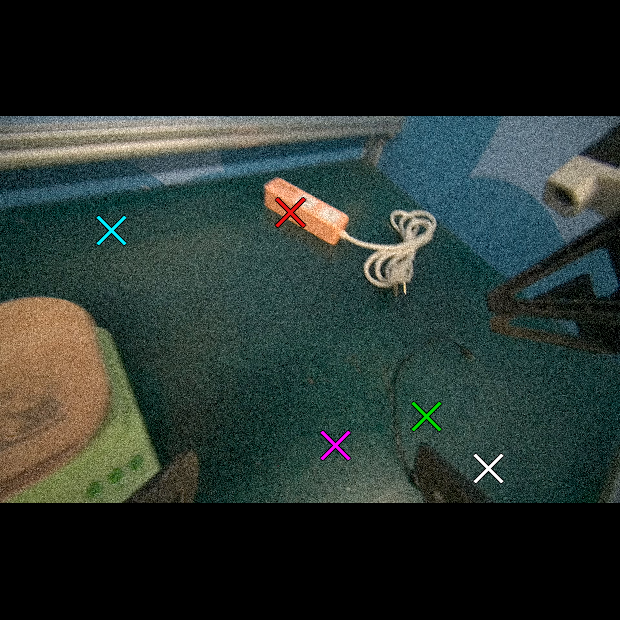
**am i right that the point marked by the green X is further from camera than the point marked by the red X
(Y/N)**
N

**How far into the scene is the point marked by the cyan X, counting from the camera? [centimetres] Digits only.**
31.3

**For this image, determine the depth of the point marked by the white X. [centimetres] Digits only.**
24.6

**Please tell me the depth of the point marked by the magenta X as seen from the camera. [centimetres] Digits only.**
23.1

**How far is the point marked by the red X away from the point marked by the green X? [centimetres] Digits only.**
35.9

